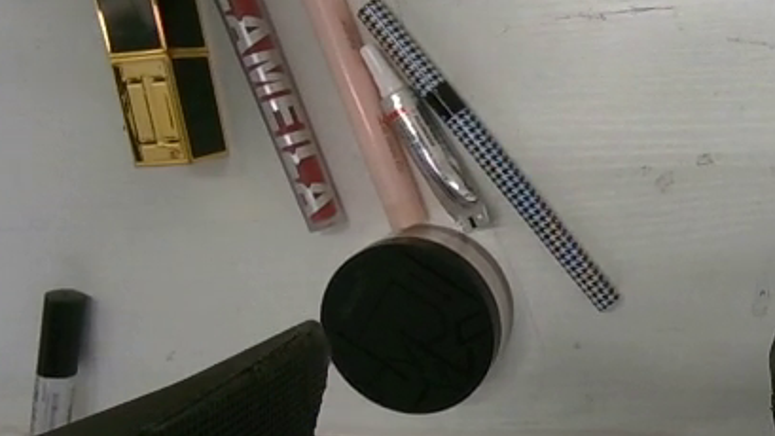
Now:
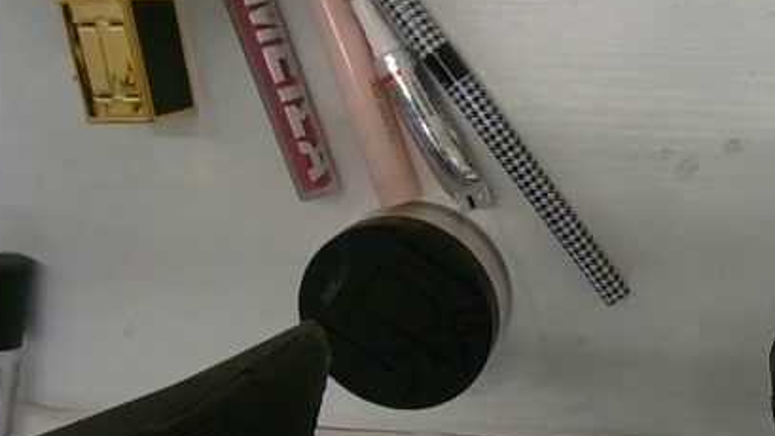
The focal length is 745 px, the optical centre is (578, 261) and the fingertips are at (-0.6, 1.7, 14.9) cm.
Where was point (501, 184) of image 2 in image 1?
[497, 205]
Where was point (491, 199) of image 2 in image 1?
[490, 219]
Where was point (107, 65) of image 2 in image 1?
[151, 116]
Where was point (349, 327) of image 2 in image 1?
[365, 338]
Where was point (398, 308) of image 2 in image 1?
[409, 319]
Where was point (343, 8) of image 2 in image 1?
[353, 56]
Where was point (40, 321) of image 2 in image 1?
[93, 350]
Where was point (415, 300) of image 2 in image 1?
[424, 311]
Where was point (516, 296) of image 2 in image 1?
[517, 307]
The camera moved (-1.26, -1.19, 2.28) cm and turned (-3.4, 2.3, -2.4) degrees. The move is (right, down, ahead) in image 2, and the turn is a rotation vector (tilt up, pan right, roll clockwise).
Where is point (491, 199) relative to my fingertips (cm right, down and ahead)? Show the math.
Match in image 1: (490, 219)
Lens distortion: small
Corrected for the turn = (490, 219) rotated by (3.4, -2.3, 2.4) degrees = (462, 170)
Disparity in x = 462 - 491 = -29 px
Pixels from centre = 462 - 578 = -116 px
Depth = (focal length · move right - pixels from centre · move ahead) / disparity = (745 · (-1.26) - (-116) · 2.28) / (-29) = (-938.7 - (-264.48)) / (-29) = -674.22 / (-29) = 23.2 cm
Right of the camera = (x - centre x) · depth / focal length = (491 - 578) · 23.2 / 745 = -2.7 cm
Down from the camera = (y - centre y) · depth / focal length = (199 - 261) · 23.2 / 745 = -1.9 cm
Offset = (right, down, depth) - fingertips = (-2.7, -1.9, 23.2) - (-0.6, 1.7, 14.9) = (-2.1, -3.6, 8.3) cm
Between the fingers? no
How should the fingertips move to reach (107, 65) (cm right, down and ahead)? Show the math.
Match in image 1: (151, 116)
Lens distortion: small, but there's too little parallax to triangulate reliably
Estimated depth ≈ 21.7 cm
Right of the camera ≈ -13.9 cm
Down from the camera ≈ -5.8 cm
Offset = (right, down, depth) - fingertips = (-13.9, -5.8, 21.7) - (-0.6, 1.7, 14.9) = (-13.3, -7.5, 6.8) cm
Between the fingers? no
